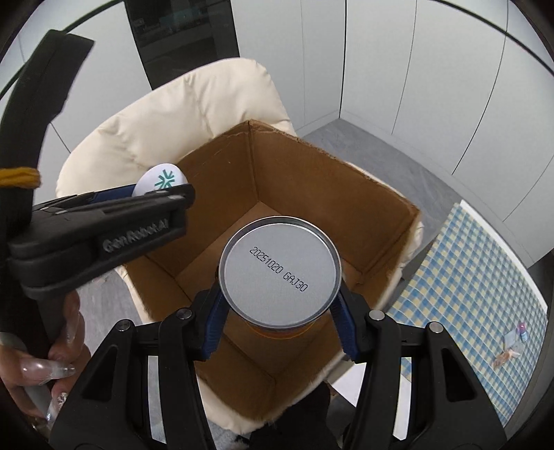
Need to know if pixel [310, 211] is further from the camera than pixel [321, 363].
Yes
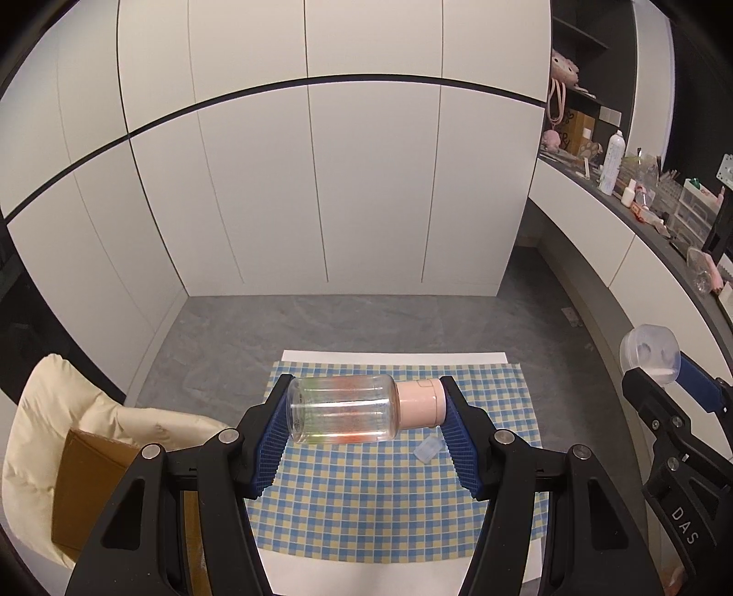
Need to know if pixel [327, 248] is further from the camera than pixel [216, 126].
Yes
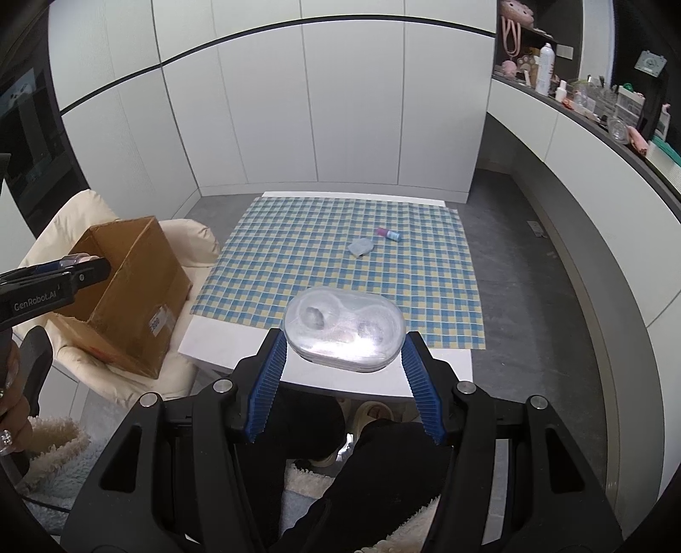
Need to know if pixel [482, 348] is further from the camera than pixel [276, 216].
No
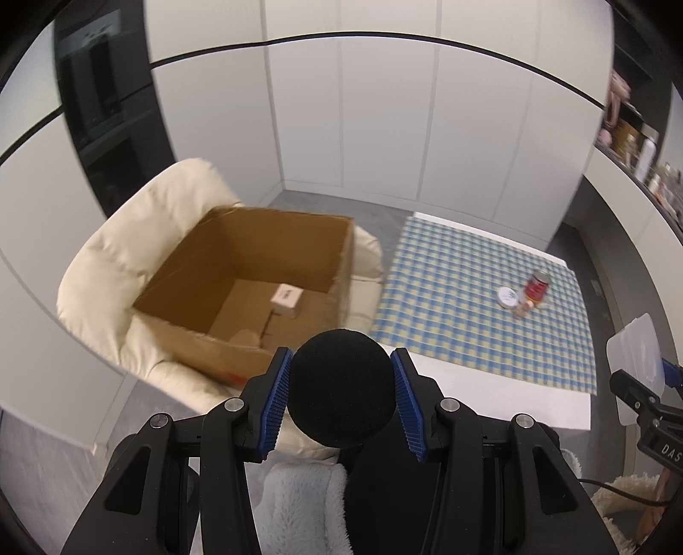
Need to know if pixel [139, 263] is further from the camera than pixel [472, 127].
No
